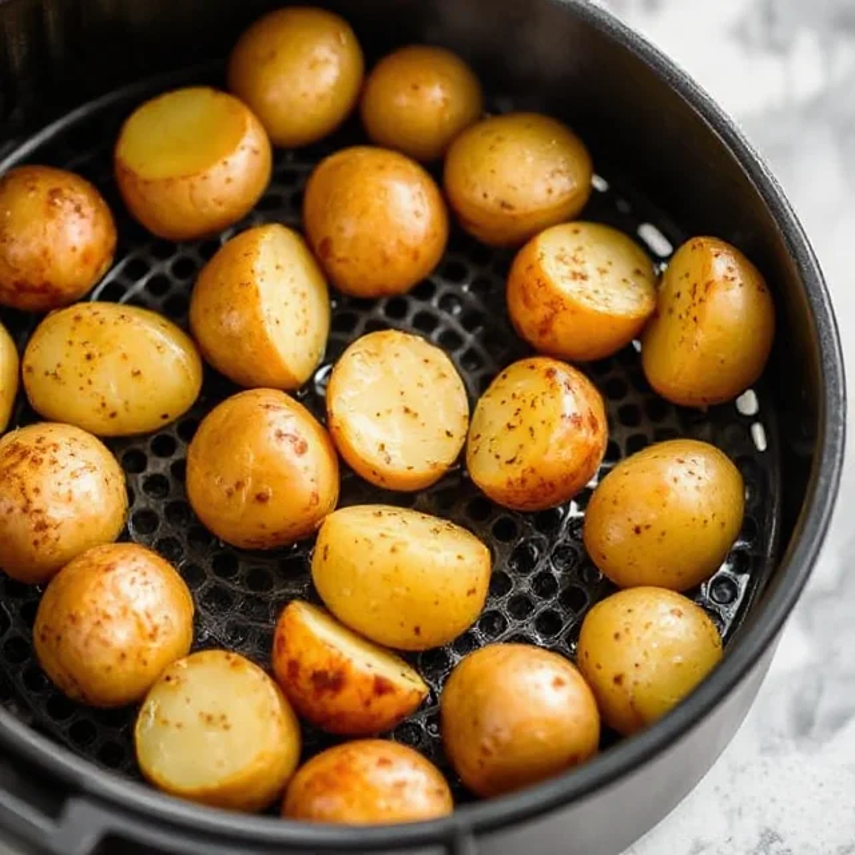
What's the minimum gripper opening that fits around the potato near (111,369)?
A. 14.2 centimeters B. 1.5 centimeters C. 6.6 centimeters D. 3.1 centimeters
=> D
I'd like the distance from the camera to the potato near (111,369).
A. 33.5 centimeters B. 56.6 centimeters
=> B
